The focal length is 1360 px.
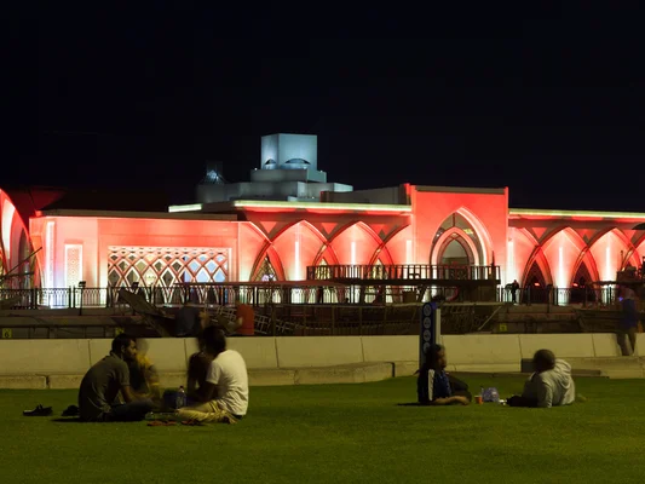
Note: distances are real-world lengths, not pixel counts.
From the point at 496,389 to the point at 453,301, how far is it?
90.7 ft

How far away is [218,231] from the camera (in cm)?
5551

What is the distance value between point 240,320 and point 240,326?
603 millimetres

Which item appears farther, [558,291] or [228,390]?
[558,291]

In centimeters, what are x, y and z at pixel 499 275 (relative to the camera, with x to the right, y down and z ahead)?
(783, 147, 6021)

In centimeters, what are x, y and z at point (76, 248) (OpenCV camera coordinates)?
(-953, 26, 5276)

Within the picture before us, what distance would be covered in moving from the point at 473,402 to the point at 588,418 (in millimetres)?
2594

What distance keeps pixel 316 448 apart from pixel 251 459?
1027 millimetres

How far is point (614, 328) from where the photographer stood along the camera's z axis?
149 feet

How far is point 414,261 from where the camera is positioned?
5937cm

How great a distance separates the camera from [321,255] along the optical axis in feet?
192

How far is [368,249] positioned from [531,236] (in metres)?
8.72

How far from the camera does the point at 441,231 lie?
205 ft

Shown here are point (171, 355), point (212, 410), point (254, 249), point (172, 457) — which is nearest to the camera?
point (172, 457)

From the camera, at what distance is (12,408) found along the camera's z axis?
17.2 meters

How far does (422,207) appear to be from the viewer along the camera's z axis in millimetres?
60213

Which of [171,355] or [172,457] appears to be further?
[171,355]

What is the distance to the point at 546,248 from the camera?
64111mm

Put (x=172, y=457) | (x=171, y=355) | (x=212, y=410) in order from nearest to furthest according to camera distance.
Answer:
(x=172, y=457), (x=212, y=410), (x=171, y=355)

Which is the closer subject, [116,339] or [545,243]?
[116,339]

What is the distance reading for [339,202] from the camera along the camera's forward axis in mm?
63405

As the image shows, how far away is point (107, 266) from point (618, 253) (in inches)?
1015

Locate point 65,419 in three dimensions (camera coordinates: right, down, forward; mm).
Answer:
(-2888, 1996, 15309)
